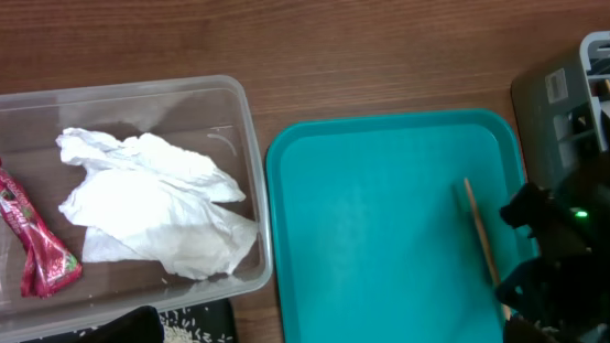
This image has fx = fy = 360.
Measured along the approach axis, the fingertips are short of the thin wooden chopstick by 323 mm.
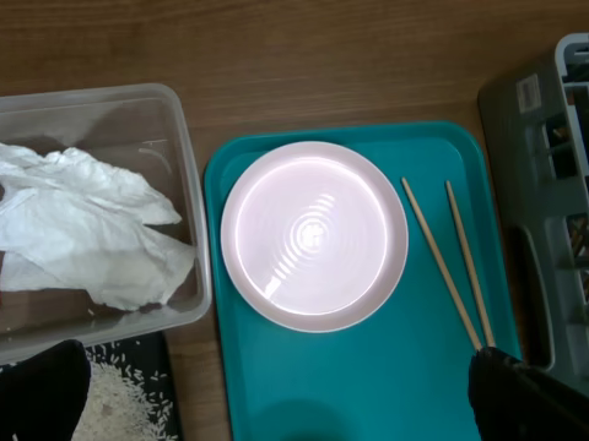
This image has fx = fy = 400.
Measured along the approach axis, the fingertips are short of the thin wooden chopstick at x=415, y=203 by 324 mm.
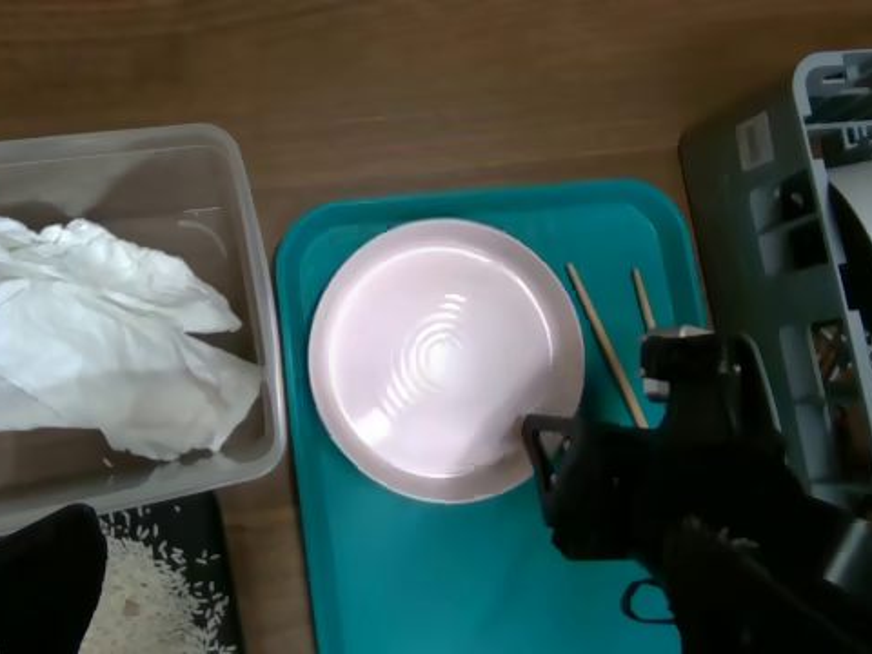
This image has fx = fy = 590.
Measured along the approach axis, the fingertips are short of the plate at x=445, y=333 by 293 mm.
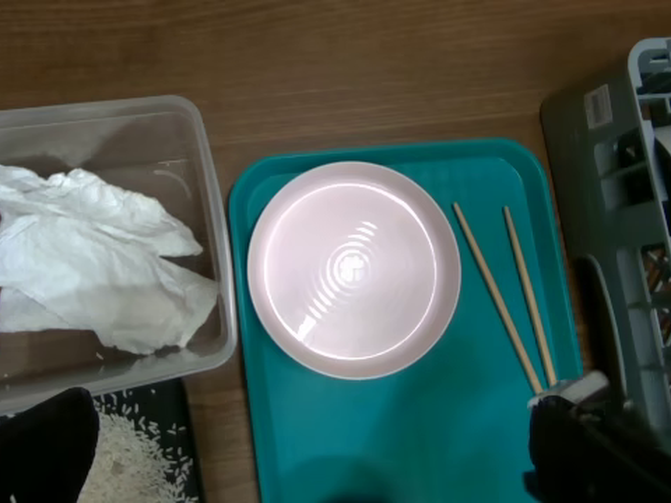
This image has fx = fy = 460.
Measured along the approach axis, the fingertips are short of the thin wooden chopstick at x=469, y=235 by 322 mm.
